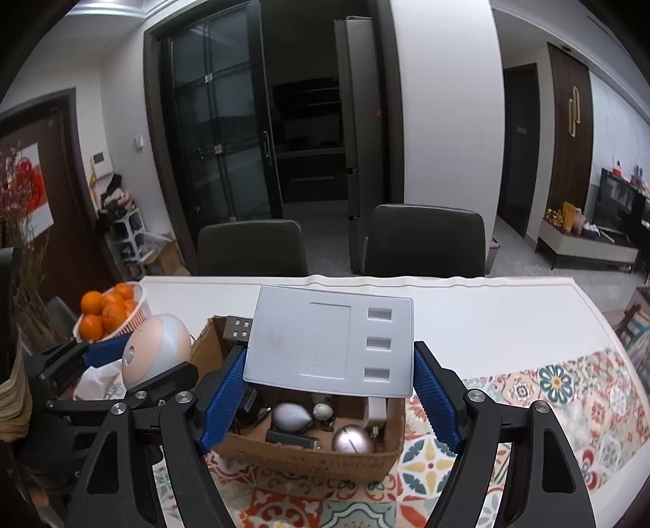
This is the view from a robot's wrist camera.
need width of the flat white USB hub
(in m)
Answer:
Approximately 0.046 m.
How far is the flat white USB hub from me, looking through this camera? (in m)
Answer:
Approximately 0.107 m.
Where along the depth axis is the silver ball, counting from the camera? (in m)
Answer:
Approximately 0.259 m.
